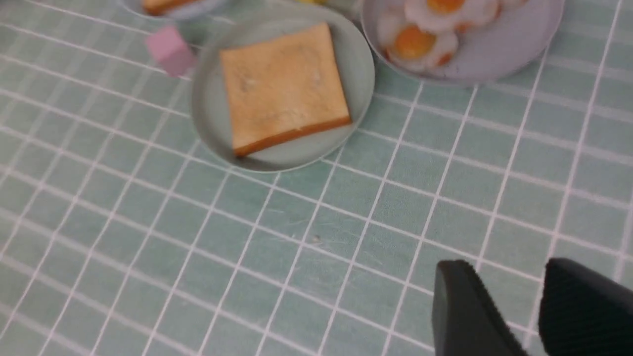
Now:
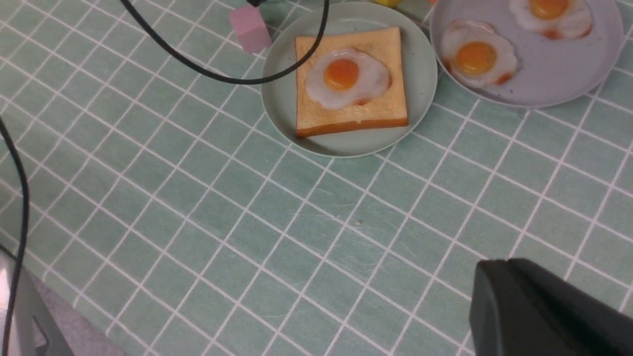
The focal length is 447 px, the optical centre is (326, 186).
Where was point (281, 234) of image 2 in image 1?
[234, 268]
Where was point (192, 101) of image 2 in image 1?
[121, 140]
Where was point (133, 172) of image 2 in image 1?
[67, 229]
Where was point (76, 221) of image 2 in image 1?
[14, 297]
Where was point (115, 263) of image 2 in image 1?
[61, 335]
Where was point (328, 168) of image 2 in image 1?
[275, 184]
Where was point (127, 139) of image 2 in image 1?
[58, 193]
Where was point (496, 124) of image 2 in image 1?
[445, 105]
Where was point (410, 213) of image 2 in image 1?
[370, 218]
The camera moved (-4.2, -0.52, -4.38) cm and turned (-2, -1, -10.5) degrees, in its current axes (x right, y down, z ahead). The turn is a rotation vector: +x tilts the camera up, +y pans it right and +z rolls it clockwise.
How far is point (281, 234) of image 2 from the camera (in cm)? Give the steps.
Same point in image 1: (234, 268)
Lens distortion: small
With the camera's turn undone = (234, 268) rotated by (2, 1, 10.5) degrees = (231, 235)
Disparity in x = 231 - 281 = -50 px
Pixels from centre = 231 - 326 = -95 px
Depth = (focal length · move right - pixels from centre · move ahead) / disparity = (447 · (-4.2) - (-95) · (-4.38)) / (-50) = (-1877.4 - 416.1) / (-50) = -2293.5 / (-50) = 45.9 cm
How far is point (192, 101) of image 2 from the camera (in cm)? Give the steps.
Same point in image 1: (121, 140)
Lens distortion: small
With the camera's turn undone = (121, 140) rotated by (2, 1, 10.5) degrees = (142, 89)
Disparity in x = 142 - 192 = -50 px
Pixels from centre = 142 - 326 = -184 px
Depth = (focal length · move right - pixels from centre · move ahead) / disparity = (447 · (-4.2) - (-184) · (-4.38)) / (-50) = (-1877.4 - 805.92) / (-50) = -2683.32 / (-50) = 53.7 cm
